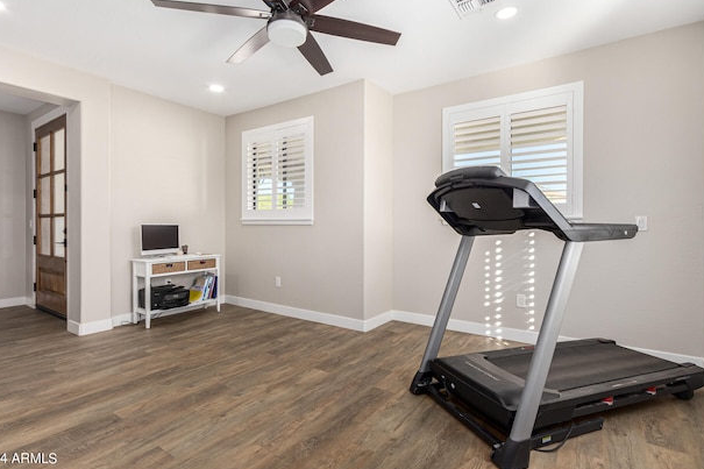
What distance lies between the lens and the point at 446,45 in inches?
125

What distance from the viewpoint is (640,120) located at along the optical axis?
3.04m

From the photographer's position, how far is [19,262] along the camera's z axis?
16.6ft

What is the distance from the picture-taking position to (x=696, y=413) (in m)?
2.21

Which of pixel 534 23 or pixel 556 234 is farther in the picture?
pixel 534 23

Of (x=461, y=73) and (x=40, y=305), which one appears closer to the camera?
(x=461, y=73)

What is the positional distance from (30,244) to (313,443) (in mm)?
5252

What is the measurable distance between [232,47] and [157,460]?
10.0 feet

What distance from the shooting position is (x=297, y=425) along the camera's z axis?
2.07 meters

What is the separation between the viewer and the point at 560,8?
2637 mm

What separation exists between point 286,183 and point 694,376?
3968 millimetres

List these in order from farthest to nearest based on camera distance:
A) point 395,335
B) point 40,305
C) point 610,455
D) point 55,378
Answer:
point 40,305
point 395,335
point 55,378
point 610,455

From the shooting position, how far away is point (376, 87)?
13.3 ft

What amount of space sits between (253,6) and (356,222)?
2.13 meters

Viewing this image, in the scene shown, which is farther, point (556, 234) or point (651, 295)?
point (651, 295)

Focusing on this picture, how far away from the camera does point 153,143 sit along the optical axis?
4400 millimetres

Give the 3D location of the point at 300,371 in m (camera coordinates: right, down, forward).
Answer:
(-0.39, 1.04, 2.82)

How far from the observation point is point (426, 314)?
13.5 feet

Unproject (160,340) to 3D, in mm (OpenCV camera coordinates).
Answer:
(-1843, 1014, 3562)

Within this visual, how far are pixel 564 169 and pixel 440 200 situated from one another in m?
1.73

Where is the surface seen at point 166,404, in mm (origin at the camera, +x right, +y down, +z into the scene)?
(-1141, 1047, 2293)

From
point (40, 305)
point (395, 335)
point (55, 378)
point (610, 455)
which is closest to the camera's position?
point (610, 455)

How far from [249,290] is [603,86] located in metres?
4.41
